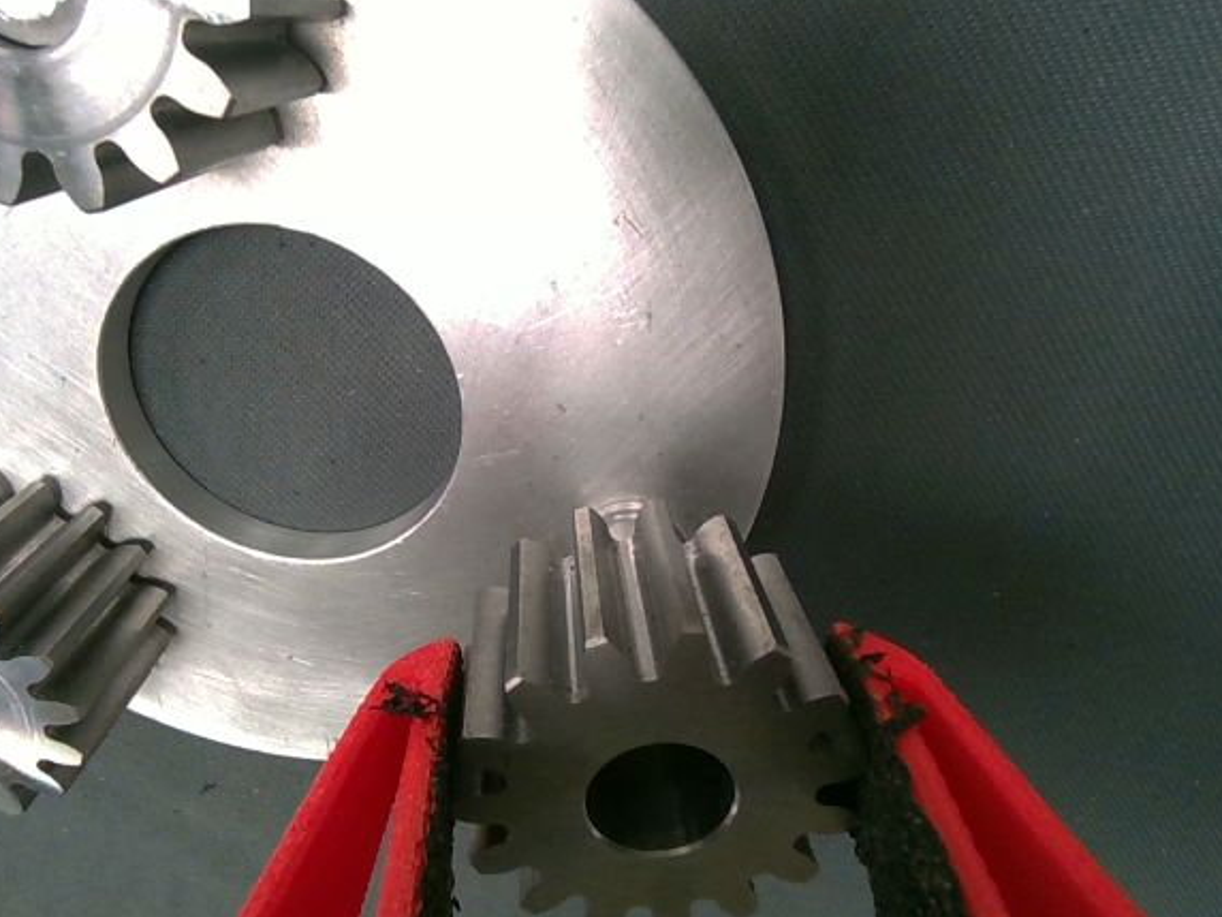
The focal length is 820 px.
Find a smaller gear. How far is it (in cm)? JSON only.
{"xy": [652, 764], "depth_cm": 9.2}
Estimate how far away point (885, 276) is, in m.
0.107
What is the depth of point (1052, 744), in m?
0.140
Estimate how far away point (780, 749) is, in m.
0.081
